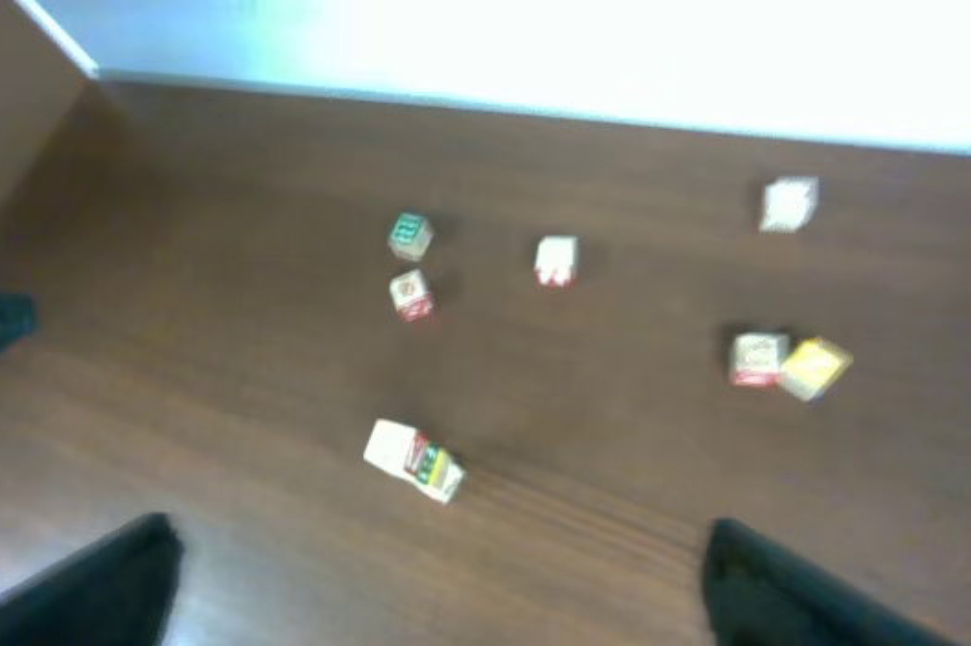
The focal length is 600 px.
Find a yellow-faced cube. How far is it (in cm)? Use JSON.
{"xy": [819, 360], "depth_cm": 44.9}
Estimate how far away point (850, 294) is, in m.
0.49
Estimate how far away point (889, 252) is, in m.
0.50
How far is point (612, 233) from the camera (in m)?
0.58
